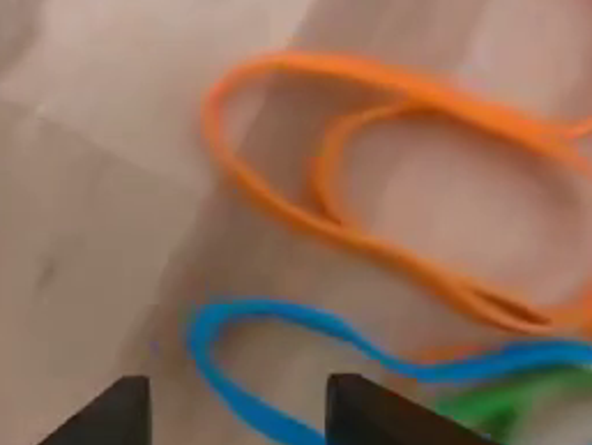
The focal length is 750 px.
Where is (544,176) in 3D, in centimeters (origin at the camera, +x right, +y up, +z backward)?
(3.9, 0.7, -13.1)

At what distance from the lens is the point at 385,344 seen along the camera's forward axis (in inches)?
5.08

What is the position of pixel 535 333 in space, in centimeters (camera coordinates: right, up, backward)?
(3.9, -1.9, -13.2)

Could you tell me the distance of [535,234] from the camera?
132 mm

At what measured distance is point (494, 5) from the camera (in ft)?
0.419

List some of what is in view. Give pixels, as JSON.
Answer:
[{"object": "blue band", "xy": [454, 370]}]

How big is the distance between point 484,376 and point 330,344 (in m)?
0.027

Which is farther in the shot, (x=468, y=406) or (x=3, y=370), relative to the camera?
(x=468, y=406)

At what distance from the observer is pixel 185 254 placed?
117 millimetres

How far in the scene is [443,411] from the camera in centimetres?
13.0

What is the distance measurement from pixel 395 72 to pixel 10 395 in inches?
3.05

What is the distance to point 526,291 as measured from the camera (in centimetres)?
13.4

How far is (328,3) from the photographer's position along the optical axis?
11.9cm

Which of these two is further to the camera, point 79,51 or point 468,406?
point 468,406

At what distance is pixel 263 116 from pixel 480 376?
0.057 meters

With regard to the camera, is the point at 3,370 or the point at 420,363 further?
the point at 420,363

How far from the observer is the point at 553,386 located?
0.136 metres
